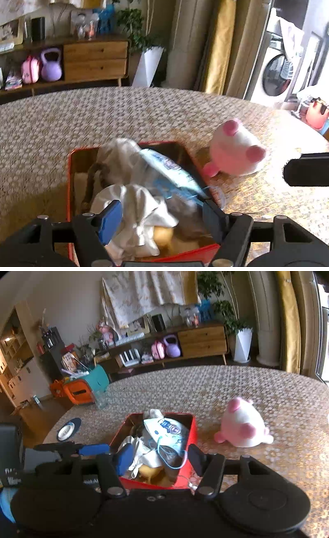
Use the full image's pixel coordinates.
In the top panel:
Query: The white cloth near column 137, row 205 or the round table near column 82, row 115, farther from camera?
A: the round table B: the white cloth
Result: A
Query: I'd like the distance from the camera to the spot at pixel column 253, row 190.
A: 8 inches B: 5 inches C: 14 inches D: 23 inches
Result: C
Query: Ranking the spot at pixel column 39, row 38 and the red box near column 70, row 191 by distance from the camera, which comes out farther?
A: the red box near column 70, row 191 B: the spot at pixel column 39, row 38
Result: B
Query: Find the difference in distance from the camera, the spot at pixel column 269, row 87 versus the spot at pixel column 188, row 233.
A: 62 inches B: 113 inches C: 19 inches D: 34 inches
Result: A
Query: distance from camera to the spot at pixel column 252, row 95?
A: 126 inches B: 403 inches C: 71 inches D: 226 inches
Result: C
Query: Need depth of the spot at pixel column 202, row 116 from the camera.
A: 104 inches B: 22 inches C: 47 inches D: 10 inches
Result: B
